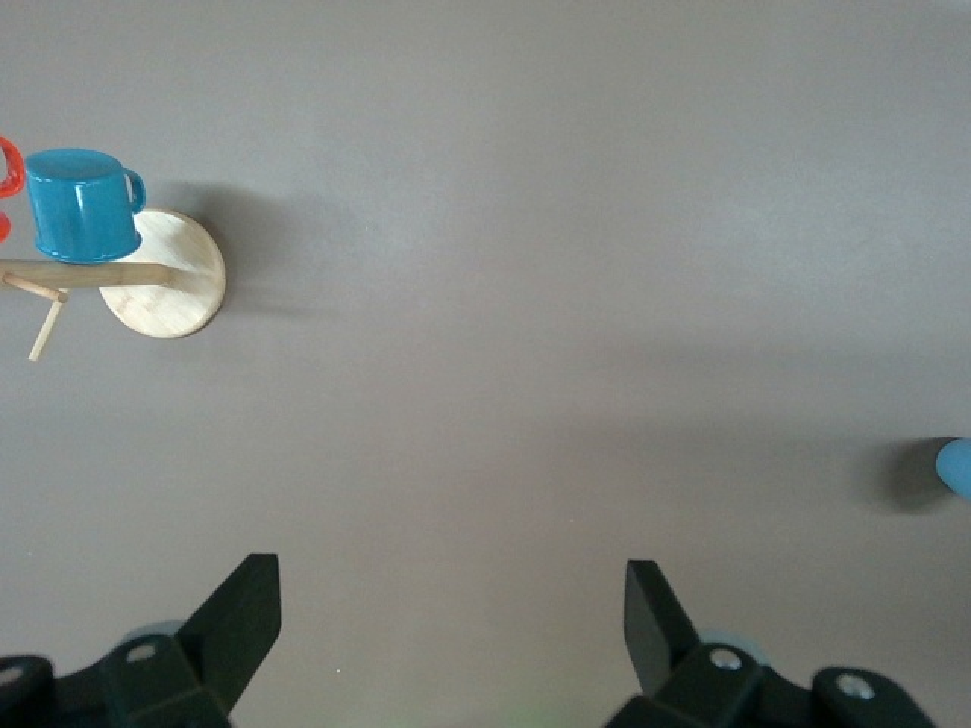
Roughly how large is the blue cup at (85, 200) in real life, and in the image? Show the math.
True size ≈ 9.0 cm
Edges: (85, 149), (85, 263)
Apparent size = 263 − 149 = 114 px
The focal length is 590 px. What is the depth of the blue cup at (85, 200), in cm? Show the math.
Depth = focal length × true size / apparent size = 590 × 9.0 / 114 = 46.6 cm
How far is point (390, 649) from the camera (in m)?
0.678
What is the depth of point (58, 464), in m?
0.649
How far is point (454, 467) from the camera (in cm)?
63.8
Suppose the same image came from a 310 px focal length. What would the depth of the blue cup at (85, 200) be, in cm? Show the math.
Depth = focal length × true size / apparent size = 310 × 9.0 / 114 = 24.5 cm
